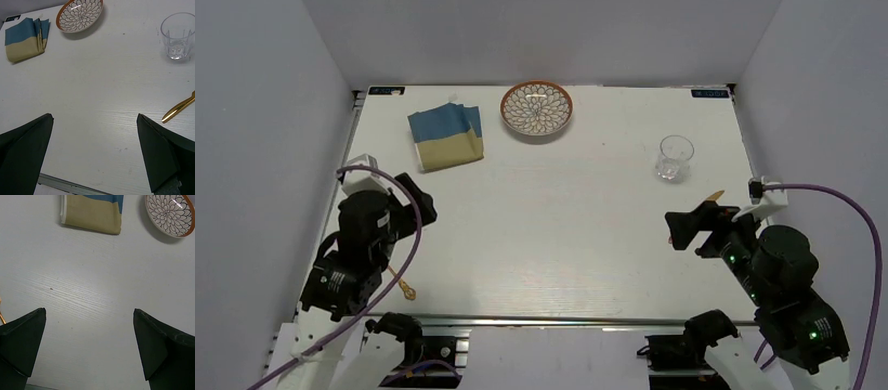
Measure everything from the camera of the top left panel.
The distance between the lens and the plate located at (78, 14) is 666 mm.
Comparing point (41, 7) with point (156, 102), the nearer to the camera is point (156, 102).
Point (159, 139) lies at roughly 93 mm from the camera.
